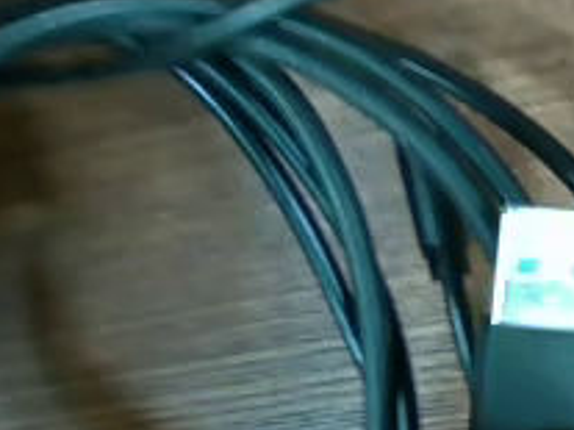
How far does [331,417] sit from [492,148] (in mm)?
54

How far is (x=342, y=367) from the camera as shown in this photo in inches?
5.86

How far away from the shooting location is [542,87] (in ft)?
0.43

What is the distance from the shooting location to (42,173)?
16.2 centimetres

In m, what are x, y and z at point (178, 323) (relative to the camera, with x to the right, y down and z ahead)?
(-0.017, 0.018, 0.158)

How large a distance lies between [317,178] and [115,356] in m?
0.05

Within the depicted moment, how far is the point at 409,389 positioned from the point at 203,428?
0.04 meters

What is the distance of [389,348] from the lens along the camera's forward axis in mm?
139

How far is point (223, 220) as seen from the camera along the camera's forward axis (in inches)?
6.00

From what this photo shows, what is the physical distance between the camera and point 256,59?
137mm

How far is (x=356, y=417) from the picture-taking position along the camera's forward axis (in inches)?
5.87

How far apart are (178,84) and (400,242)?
0.04 m

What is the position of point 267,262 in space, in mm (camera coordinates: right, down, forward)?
(-2, 8, 151)

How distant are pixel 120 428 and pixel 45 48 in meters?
0.07

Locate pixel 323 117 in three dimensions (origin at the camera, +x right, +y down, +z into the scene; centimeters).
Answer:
(0.6, -1.6, 14.4)

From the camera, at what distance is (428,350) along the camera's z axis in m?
0.14

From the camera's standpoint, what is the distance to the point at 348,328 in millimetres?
145

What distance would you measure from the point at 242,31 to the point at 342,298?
4.4 centimetres
